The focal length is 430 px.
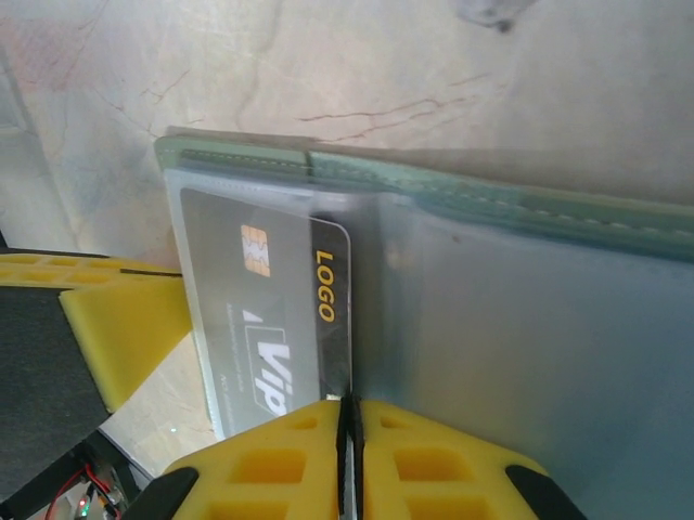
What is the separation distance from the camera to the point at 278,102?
0.293 feet

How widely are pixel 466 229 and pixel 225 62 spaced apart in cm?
6.6

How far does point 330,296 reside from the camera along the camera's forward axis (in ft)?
0.302

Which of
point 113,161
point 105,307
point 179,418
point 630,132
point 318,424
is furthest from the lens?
point 179,418

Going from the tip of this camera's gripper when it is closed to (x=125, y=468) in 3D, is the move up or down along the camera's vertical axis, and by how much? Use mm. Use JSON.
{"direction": "down", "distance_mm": 121}

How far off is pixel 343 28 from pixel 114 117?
0.317 ft

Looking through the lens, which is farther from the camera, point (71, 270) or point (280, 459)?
point (71, 270)

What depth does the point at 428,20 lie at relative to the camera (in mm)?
64

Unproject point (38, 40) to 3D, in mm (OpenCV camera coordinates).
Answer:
(-108, -79, 150)

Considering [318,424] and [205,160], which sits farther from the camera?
[205,160]

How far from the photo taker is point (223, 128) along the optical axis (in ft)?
0.340

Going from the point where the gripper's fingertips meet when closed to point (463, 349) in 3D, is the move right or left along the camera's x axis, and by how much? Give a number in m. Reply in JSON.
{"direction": "right", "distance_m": 0.021}

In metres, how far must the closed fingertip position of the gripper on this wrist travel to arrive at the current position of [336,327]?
0.021

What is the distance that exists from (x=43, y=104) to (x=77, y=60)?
0.147ft

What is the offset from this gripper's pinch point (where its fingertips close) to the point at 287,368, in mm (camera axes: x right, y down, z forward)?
(-15, -8, 16)

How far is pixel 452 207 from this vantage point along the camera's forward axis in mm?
72

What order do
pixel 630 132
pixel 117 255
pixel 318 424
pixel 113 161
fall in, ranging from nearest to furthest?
pixel 630 132, pixel 318 424, pixel 113 161, pixel 117 255

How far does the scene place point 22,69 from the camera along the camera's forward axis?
16.9cm

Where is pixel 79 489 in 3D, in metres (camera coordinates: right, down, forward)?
(-0.229, 0.199, 0.369)

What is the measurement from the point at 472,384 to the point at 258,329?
0.184 feet

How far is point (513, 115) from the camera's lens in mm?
61

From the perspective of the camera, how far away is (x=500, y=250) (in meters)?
0.069

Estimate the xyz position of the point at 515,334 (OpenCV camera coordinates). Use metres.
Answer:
(0.030, 0.012, 0.073)

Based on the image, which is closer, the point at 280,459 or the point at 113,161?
the point at 280,459

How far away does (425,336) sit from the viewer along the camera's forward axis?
0.276 feet

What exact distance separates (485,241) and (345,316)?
35 millimetres

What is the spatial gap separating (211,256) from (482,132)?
7.8cm
